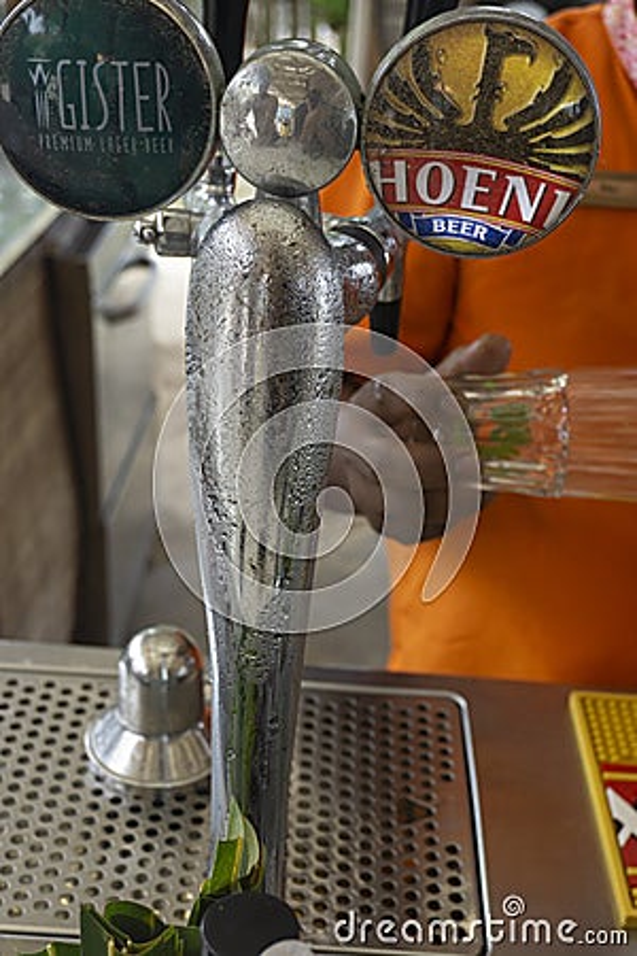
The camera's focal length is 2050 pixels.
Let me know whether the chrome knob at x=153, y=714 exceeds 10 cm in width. no
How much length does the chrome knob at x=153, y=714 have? ~7.1 cm
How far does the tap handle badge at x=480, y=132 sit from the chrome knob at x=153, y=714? ~33.4 cm
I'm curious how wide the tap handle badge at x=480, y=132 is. ~8.2 cm
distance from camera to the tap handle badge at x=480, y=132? ~67.4 cm
